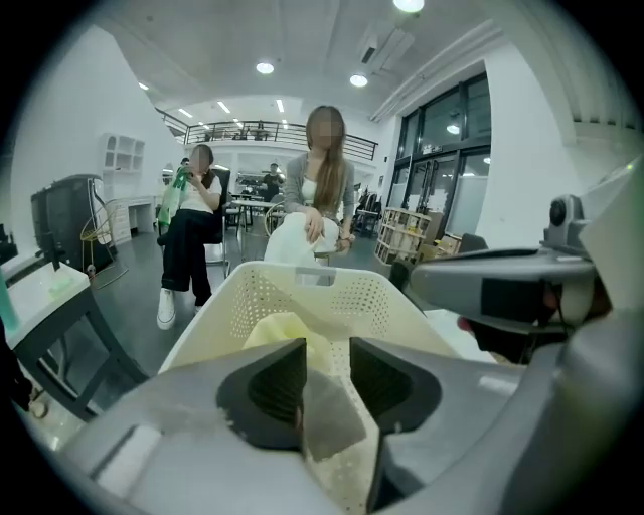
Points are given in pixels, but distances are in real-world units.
Operator: Measure the straight-line distance from the spot at [452, 341] to the spot at [398, 132].
Robot: 581.7 cm
Operator: Measure the straight-line distance from the spot at [390, 309] to the spot at [397, 183].
Robot: 510.3 cm
Operator: Measure the straight-line distance from the spot at [222, 184] to the spot at [284, 288].
Robot: 139.1 cm
Operator: Out of the spot at [222, 184] and the spot at [398, 132], which is closer in?
Robot: the spot at [222, 184]
Operator: I want the one farther from the camera, the spot at [410, 158] or the spot at [452, 341].
Robot: the spot at [410, 158]
Operator: Of the two, the spot at [390, 309] and the spot at [397, 183], which one is farther back?
Robot: the spot at [397, 183]
